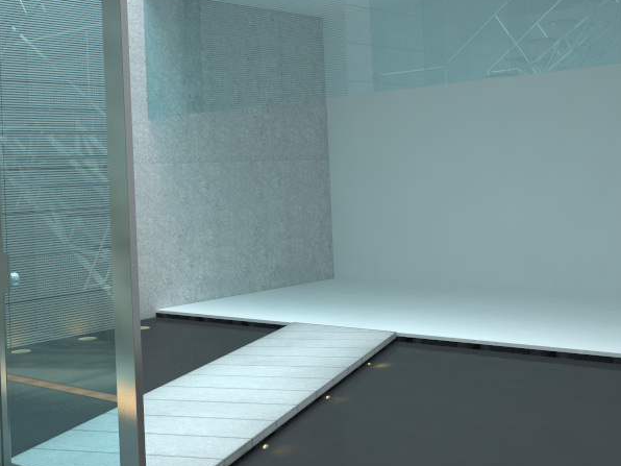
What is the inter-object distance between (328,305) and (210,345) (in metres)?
1.45

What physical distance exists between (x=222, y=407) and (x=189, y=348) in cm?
191

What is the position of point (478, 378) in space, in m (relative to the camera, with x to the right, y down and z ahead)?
(0.88, 0.76, 4.90)

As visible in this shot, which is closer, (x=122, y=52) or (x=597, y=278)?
(x=122, y=52)

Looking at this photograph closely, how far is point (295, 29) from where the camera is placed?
6.46 m

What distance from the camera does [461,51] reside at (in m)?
5.59

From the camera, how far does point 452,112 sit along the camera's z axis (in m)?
8.33

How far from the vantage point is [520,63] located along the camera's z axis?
5333 millimetres

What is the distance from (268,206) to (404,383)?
403 centimetres

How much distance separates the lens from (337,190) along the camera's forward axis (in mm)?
9298

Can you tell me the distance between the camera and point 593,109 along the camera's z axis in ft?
24.4

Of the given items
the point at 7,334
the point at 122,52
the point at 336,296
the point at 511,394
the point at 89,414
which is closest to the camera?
the point at 122,52

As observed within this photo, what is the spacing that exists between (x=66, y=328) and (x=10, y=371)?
1.32ft

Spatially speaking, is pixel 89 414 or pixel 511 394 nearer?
pixel 89 414

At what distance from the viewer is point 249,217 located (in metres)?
8.50

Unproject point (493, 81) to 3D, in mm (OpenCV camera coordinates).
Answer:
(1609, -1327, 8031)

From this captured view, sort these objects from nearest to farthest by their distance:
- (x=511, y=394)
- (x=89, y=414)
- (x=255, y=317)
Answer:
(x=89, y=414)
(x=511, y=394)
(x=255, y=317)

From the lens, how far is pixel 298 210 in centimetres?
900

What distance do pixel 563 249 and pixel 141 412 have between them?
549cm

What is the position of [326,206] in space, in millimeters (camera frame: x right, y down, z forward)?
(163, -265, 9315)

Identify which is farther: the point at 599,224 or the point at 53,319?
the point at 599,224

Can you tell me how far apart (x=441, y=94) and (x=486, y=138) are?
0.62m

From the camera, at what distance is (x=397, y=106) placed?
28.6 feet
